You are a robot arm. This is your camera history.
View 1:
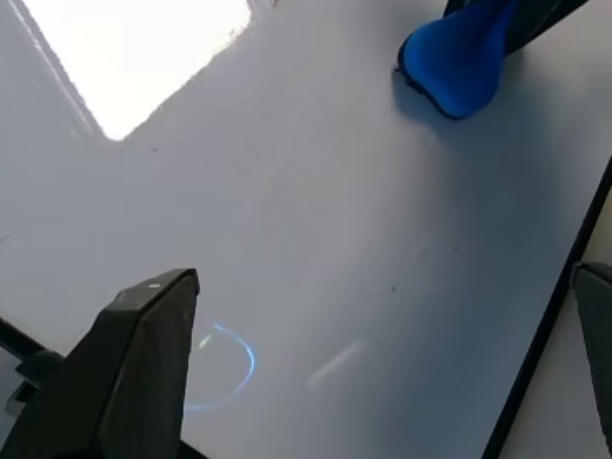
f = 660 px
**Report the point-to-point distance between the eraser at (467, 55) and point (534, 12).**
My estimate is 0.026 metres.

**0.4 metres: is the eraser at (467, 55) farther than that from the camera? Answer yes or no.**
no

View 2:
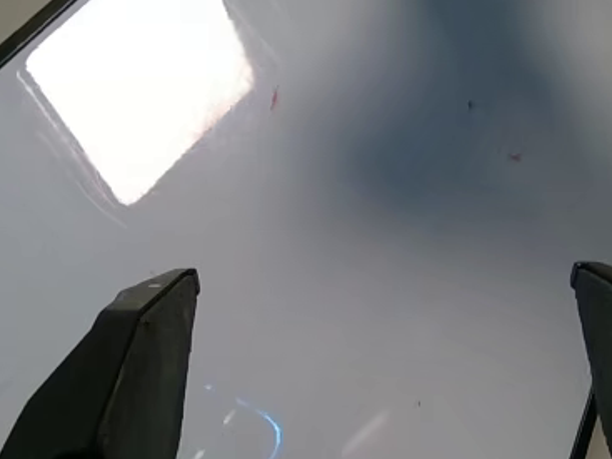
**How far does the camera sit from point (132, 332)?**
About 0.096 metres from the camera.

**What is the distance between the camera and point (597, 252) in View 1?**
Roughly 0.231 metres from the viewpoint.

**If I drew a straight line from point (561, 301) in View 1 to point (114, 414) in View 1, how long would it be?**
I'd say 0.189 metres.

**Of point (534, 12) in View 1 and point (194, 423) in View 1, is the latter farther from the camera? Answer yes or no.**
no

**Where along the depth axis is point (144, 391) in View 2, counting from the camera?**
About 0.098 metres from the camera.

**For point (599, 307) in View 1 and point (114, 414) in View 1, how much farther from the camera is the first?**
0.032 metres behind.

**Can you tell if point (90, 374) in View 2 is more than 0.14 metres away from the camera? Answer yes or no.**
no

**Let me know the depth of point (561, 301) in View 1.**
Point (561, 301) in View 1 sits about 0.228 metres away.

